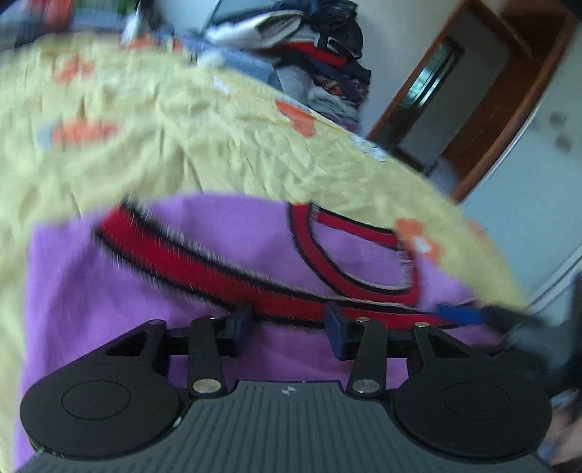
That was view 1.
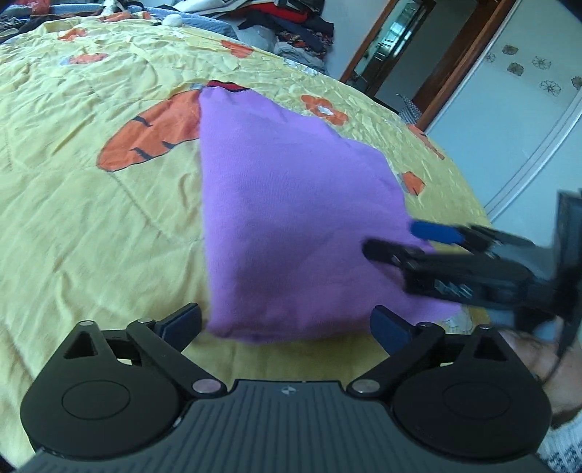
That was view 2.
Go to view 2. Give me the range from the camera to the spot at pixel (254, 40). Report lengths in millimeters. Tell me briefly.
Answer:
Estimated at 1491 millimetres.
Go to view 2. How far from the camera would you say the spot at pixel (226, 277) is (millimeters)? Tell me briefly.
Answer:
I'd estimate 131 millimetres.
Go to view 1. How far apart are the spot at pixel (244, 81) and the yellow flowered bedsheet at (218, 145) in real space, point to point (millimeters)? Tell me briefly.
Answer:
approx 344 millimetres
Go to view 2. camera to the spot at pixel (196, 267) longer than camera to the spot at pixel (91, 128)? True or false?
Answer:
False.
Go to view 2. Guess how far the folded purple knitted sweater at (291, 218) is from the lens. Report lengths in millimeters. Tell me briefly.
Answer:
I'd say 181 millimetres.
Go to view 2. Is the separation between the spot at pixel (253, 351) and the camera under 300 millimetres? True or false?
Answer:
True.
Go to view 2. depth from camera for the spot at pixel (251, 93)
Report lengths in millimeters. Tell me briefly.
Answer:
Maybe 323 millimetres.
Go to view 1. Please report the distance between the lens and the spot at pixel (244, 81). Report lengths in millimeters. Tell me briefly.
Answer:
Somewhere near 509 millimetres.
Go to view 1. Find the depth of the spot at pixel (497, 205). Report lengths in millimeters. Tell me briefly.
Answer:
The depth is 1029 millimetres.
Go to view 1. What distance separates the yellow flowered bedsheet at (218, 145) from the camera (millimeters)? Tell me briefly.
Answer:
Estimated at 270 millimetres.
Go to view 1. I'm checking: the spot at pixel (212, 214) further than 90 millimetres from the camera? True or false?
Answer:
True.
